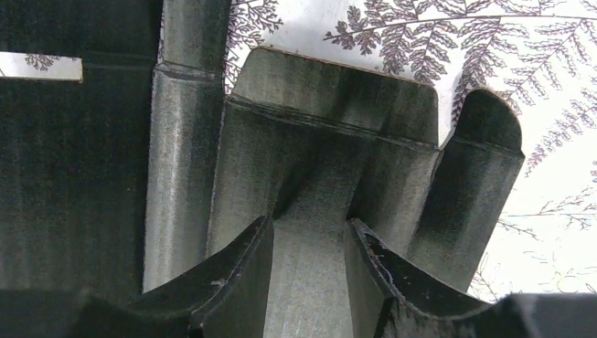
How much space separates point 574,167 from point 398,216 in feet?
0.202

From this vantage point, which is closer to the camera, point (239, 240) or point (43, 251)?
point (239, 240)

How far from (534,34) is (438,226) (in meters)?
0.073

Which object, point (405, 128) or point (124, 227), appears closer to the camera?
point (405, 128)

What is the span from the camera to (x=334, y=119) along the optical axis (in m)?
0.142

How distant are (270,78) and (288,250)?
2.83 inches

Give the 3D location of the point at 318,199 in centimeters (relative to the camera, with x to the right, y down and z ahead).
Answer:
(0.8, 1.2, 15.6)

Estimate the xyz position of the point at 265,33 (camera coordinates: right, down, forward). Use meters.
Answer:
(-0.011, -0.046, 0.136)

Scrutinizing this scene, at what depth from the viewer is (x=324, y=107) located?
0.141m

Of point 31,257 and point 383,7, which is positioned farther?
point 31,257

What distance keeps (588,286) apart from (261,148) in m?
0.132

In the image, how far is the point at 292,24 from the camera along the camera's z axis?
13.3cm

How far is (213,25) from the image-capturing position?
5.46 inches

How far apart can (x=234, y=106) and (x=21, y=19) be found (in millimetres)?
79

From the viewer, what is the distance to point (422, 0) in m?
0.123

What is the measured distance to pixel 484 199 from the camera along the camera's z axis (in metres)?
0.142

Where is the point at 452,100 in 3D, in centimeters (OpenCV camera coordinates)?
(5.1, -2.3, 13.1)

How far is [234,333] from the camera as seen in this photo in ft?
0.259

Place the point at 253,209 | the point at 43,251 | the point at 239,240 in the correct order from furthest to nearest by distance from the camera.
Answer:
the point at 43,251 → the point at 253,209 → the point at 239,240

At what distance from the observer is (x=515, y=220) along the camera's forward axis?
0.456 ft

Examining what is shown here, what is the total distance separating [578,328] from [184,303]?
0.061 metres

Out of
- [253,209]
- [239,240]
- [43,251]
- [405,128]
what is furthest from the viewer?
[43,251]

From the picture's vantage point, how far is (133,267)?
0.187 metres
